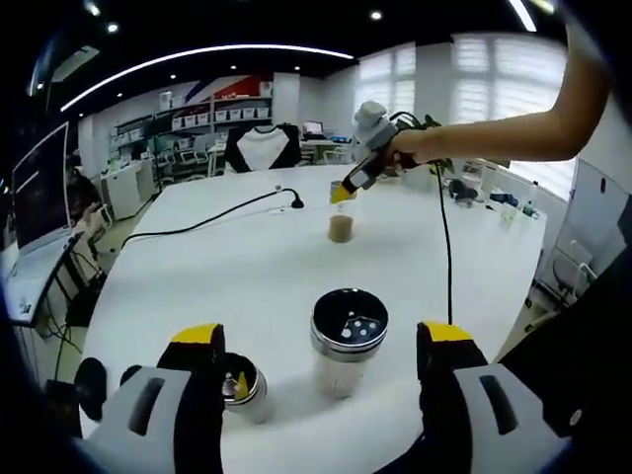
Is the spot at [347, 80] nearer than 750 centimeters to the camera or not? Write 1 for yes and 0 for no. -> 1
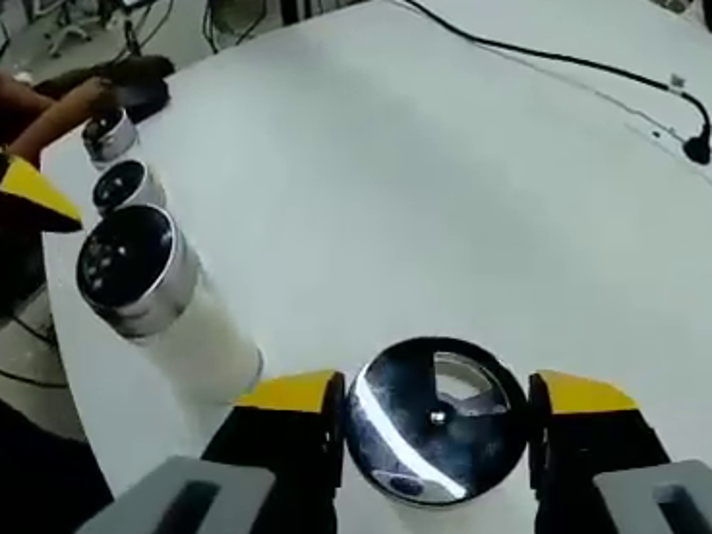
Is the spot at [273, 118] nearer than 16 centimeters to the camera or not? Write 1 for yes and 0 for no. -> 0
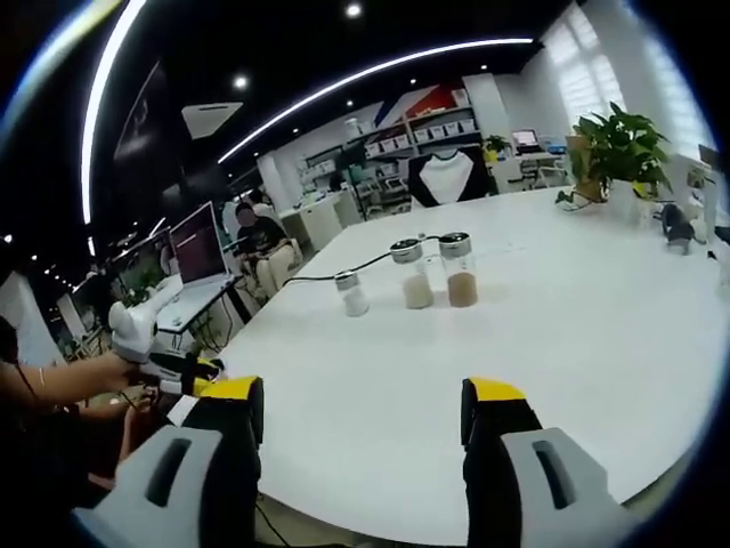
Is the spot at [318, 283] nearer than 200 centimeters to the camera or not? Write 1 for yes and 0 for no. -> 1
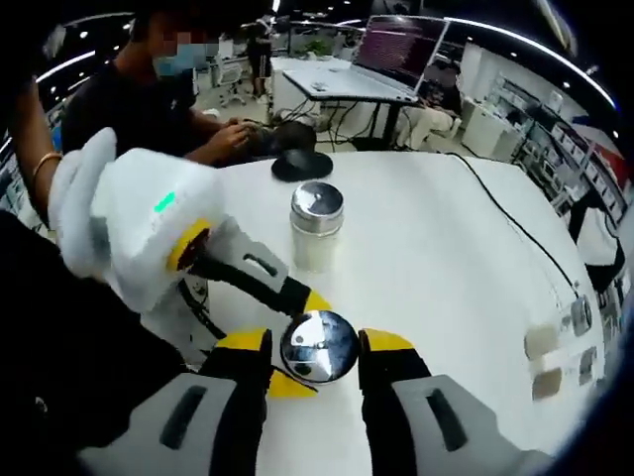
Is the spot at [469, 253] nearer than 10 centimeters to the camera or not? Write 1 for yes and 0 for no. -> 0
